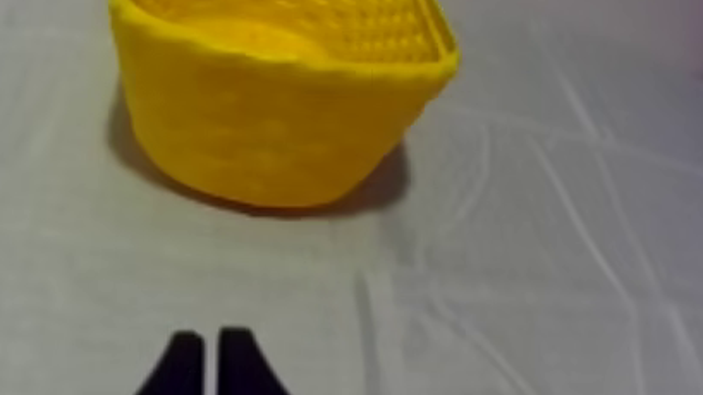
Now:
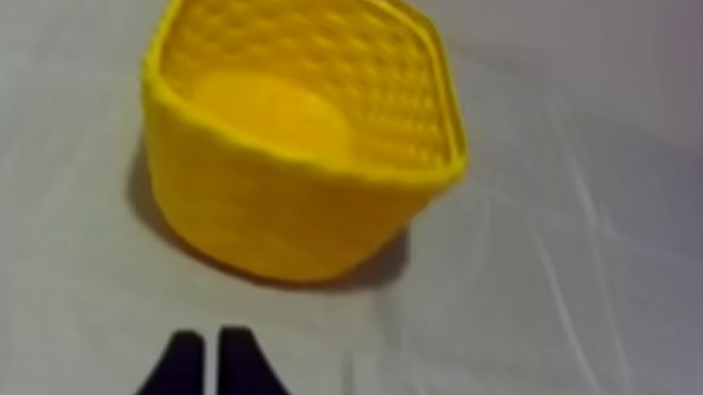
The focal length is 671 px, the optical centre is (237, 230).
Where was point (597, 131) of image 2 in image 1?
[584, 53]
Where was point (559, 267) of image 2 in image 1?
[567, 179]
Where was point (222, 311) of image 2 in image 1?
[220, 245]
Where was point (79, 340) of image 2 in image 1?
[70, 289]
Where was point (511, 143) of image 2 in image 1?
[499, 67]
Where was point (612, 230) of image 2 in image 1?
[615, 143]
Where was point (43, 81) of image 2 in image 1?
[12, 46]
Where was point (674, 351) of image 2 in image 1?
[698, 255]
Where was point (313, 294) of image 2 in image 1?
[315, 221]
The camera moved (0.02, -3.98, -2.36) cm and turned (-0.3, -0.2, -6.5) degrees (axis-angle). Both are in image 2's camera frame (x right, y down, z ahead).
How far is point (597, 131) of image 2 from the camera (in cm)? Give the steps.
In image 1: (584, 53)
Lens distortion: too large to triangulate
Depth: about 63.3 cm
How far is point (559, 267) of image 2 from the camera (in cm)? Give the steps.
In image 1: (567, 179)
Lens distortion: too large to triangulate
Depth: about 47.2 cm
